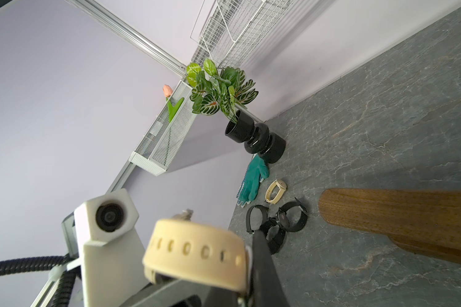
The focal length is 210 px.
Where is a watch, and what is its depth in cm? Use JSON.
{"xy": [283, 222], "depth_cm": 46.2}
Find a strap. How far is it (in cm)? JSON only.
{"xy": [279, 183], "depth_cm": 54.8}
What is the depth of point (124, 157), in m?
0.68
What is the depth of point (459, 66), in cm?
33.3
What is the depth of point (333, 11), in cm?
49.8
